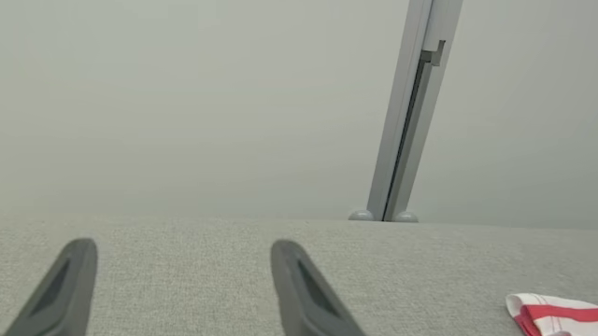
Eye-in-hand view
Question: Need depth of the surface at (264, 301) from the camera.
[A] 18.5 in
[B] 12.1 in
Answer: B

Question: Can you tell how far the surface at (162, 27) is from the camera?
[A] 4.5 in
[B] 8.0 in
[C] 14.1 in
[D] 25.1 in
Answer: D

Question: Give an estimate of the distance between the surface at (571, 264) and the surface at (264, 301).
[A] 5.6 in
[B] 19.2 in
[C] 10.4 in
Answer: C

Question: distance camera the surface at (571, 264)
[A] 16.4 in
[B] 7.7 in
[C] 34.7 in
Answer: A

